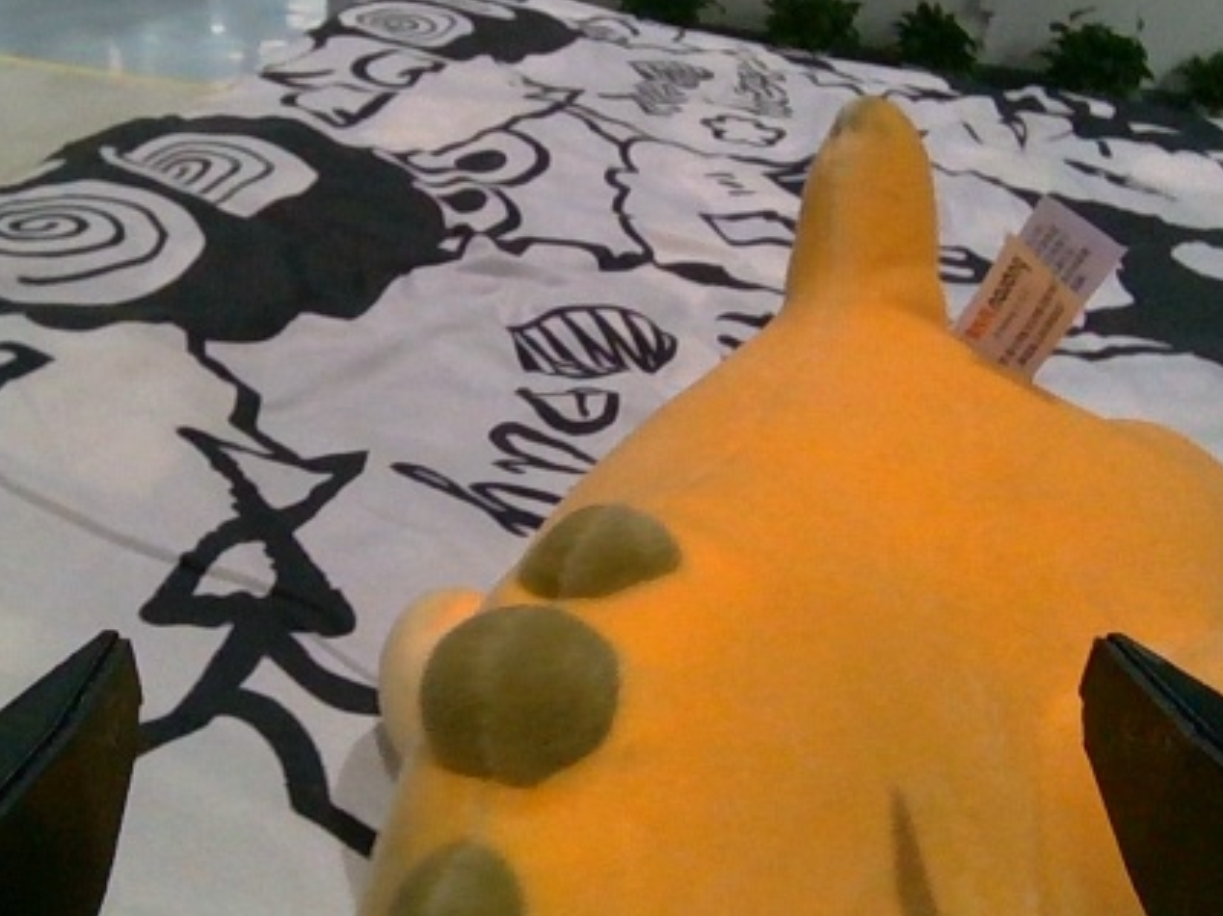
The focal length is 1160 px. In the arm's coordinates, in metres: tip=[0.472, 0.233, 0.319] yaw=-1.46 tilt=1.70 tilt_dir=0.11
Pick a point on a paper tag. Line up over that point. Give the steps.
Paper tag: pixel (1033, 281)
Where the gripper would land: (572, 905)
Offset right in the image ≈ 0.104 m
Offset up in the image ≈ 0.151 m
Image right, in the arm's axes = (cos(yaw), sin(yaw)) = (cos(-1.46), sin(-1.46)) = (0.111, -0.994)
Image up, in the arm's axes = (-sin(yaw), cos(yaw)) = (0.994, 0.111)
Move = offset right × image right + offset up × image up = 0.104 × (0.111, -0.994) + 0.151 × (0.994, 0.111) = (0.162, -0.087) m
New position = tip + move = (0.472, 0.233) + (0.162, -0.087) = (0.634, 0.146) m
Length of the move = √(0.162² + (-0.087)²) = 0.184 m
Lined up to begin with (within 0.02 m)? 0.184 ≥ 0.02, so no
